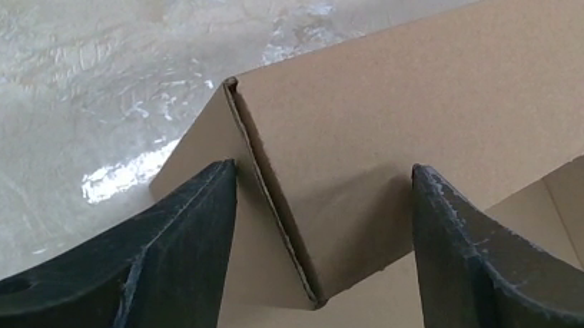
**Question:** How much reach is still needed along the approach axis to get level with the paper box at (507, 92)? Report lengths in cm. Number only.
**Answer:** 3.1

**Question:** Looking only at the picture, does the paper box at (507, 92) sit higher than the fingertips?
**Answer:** yes

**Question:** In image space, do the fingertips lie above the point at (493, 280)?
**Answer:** yes

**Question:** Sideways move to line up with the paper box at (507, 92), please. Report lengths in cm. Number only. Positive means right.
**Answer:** 5.6

